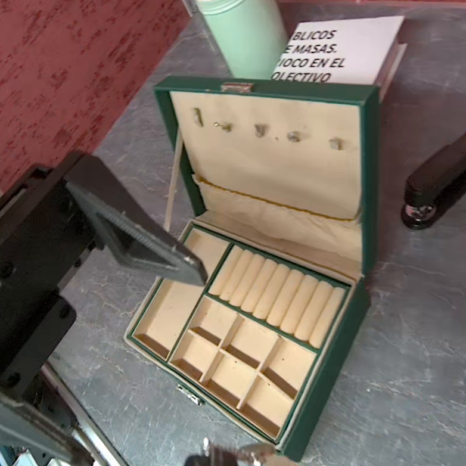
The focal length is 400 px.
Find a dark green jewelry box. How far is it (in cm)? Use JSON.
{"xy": [250, 336], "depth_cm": 42.9}
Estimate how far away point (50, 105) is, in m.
0.77
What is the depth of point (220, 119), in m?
0.41
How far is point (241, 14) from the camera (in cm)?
56.2
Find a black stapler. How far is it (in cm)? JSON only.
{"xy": [460, 162], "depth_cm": 40.7}
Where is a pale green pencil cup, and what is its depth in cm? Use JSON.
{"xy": [242, 14], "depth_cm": 56.2}
